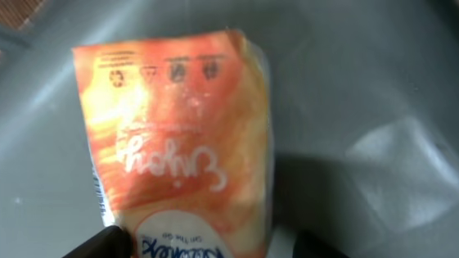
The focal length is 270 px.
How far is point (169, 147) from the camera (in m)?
0.073
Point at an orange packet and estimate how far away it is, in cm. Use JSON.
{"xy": [174, 97], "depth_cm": 7.1}
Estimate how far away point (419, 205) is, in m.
0.085
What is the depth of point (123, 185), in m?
0.078
